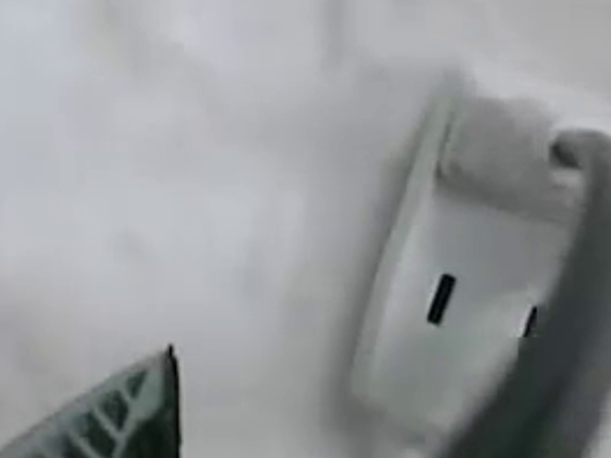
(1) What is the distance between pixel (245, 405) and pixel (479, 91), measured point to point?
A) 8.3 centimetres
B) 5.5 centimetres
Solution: B
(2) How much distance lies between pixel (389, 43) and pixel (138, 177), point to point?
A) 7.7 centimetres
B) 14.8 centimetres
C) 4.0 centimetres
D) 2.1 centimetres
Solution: C
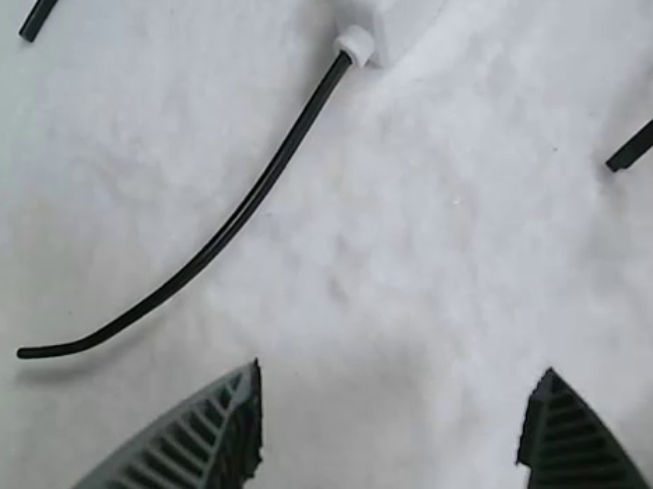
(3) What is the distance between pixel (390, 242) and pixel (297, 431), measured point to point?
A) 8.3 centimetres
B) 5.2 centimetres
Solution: B
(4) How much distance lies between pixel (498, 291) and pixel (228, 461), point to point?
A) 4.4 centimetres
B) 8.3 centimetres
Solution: B
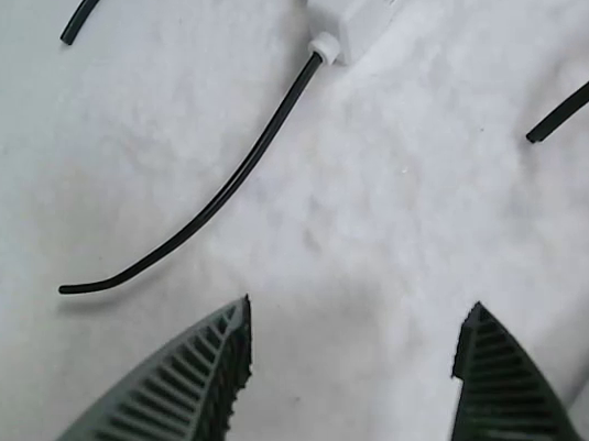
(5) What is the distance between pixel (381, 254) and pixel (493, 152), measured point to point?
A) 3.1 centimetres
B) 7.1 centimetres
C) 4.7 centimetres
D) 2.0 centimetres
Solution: C
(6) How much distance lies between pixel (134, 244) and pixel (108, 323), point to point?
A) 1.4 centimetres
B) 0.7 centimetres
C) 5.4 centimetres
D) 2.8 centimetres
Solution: D
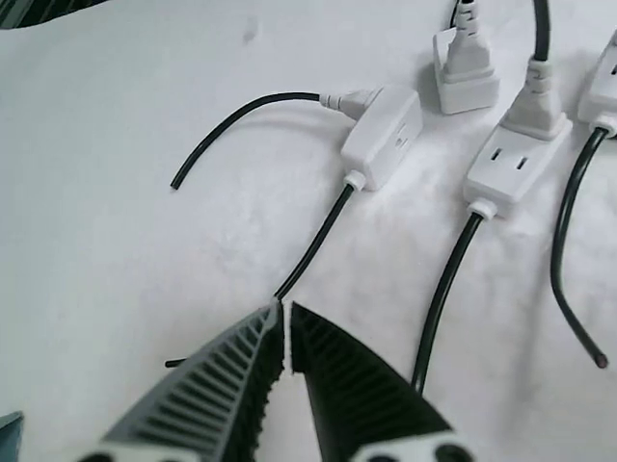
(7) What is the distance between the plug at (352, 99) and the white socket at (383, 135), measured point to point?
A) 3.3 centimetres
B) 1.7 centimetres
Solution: A
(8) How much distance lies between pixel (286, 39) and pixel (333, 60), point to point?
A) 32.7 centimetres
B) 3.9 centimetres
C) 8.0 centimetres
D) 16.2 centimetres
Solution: B
